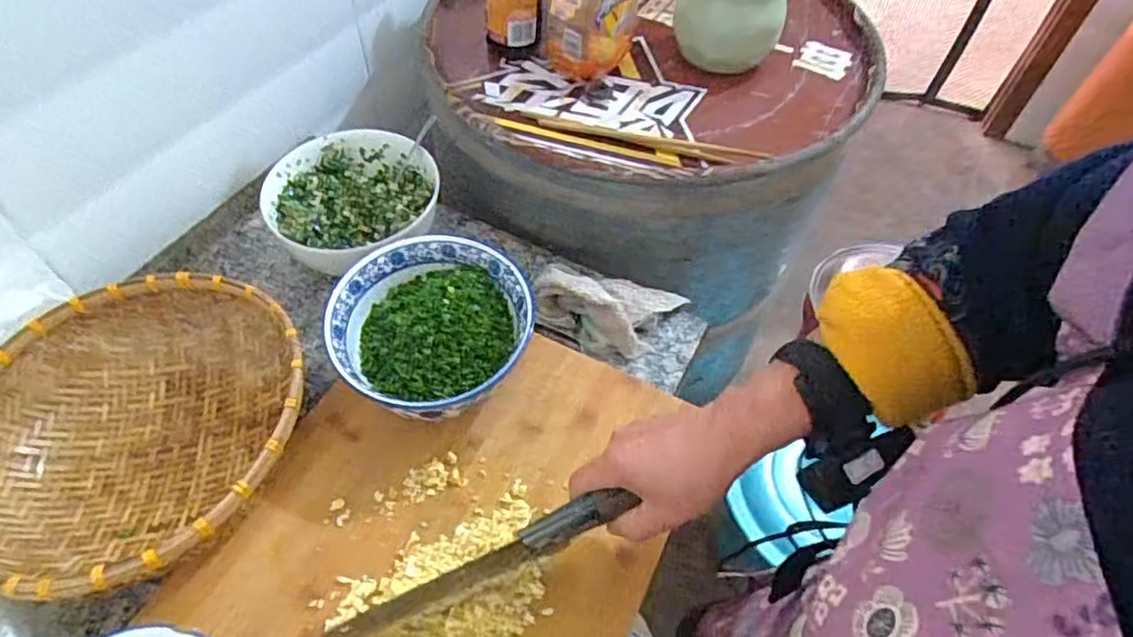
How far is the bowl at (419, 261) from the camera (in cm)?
57.4
